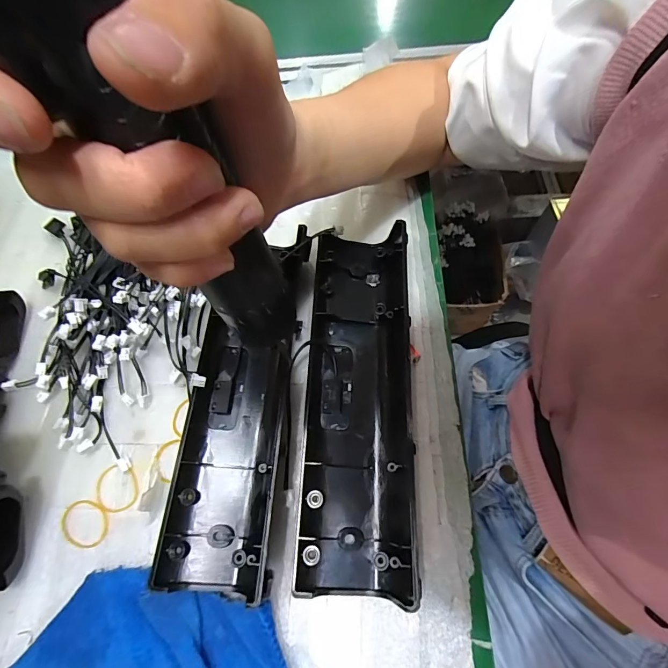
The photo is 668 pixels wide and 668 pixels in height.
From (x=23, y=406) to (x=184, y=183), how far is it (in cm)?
27.9

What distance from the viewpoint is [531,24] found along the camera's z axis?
0.229 m

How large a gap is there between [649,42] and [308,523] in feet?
1.030

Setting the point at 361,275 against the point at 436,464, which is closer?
the point at 436,464

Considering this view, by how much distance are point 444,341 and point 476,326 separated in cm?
80.1

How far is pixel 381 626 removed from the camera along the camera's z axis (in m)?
0.215

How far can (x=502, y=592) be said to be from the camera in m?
0.364

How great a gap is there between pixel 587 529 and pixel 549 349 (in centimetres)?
12.5

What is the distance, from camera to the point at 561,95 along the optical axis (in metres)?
0.223

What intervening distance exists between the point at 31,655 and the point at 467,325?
0.988 meters

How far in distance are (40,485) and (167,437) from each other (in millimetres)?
91

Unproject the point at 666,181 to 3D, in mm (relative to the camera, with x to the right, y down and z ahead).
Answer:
(165, -76, 186)

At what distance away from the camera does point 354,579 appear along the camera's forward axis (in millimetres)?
221

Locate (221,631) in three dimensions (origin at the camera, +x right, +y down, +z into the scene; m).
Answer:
(-0.065, 0.172, 0.218)

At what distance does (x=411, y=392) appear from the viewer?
0.272m

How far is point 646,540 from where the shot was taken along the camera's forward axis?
211 mm

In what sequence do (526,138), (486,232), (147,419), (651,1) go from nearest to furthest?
(651,1)
(526,138)
(147,419)
(486,232)

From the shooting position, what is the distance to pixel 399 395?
0.891 ft

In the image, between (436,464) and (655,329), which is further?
(436,464)

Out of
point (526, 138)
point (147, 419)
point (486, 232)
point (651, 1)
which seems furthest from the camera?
point (486, 232)

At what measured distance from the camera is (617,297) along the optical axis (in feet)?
0.704

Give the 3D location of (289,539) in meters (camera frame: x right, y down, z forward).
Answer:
(-0.028, 0.128, 0.234)

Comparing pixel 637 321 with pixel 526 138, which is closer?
pixel 637 321
